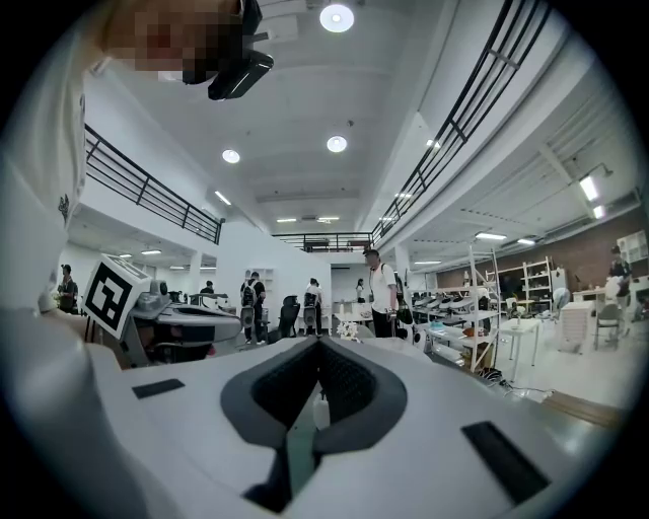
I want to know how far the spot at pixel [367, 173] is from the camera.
Depth: 521 cm.
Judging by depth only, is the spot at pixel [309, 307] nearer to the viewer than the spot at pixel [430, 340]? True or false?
false
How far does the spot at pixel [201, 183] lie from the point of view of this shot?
Estimated at 391 cm.
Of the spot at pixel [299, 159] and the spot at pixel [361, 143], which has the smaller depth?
The spot at pixel [361, 143] is closest.
